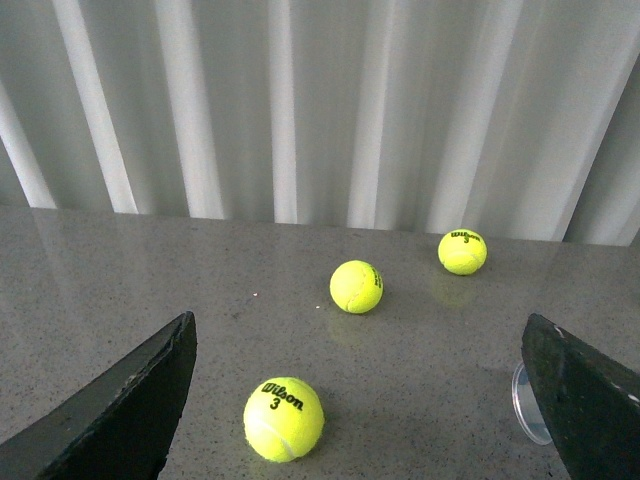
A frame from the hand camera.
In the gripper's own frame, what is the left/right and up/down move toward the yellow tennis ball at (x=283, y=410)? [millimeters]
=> Go 38 mm left and 211 mm down.
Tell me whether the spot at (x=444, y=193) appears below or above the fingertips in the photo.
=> The spot at (x=444, y=193) appears above the fingertips in the photo.
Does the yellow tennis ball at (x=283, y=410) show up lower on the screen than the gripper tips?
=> Yes.
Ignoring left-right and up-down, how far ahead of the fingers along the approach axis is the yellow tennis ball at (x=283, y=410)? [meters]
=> 0.138 m more.
